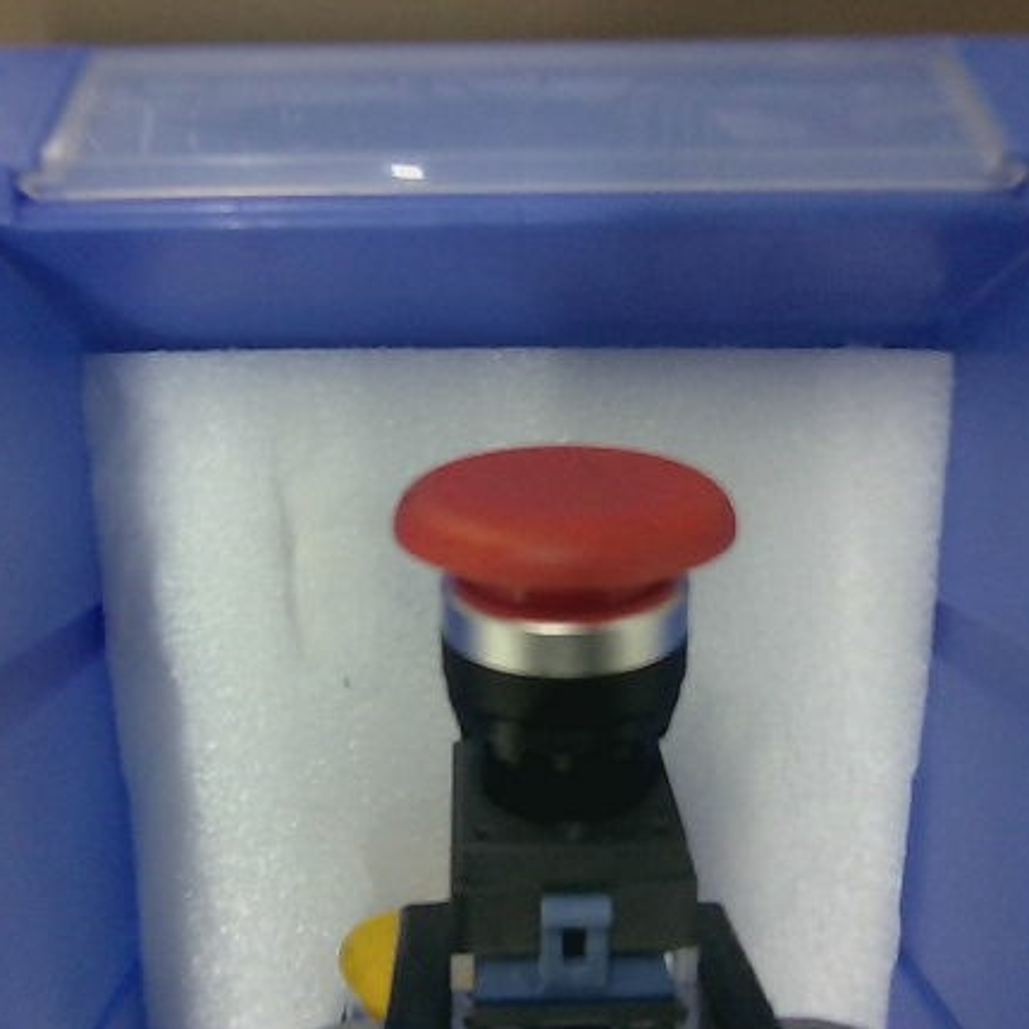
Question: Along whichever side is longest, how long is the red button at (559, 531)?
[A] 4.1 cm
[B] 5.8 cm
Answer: A

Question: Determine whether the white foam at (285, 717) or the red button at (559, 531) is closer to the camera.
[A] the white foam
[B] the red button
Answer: B

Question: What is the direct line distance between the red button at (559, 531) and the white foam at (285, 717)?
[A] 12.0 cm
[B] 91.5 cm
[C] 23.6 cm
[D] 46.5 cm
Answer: A

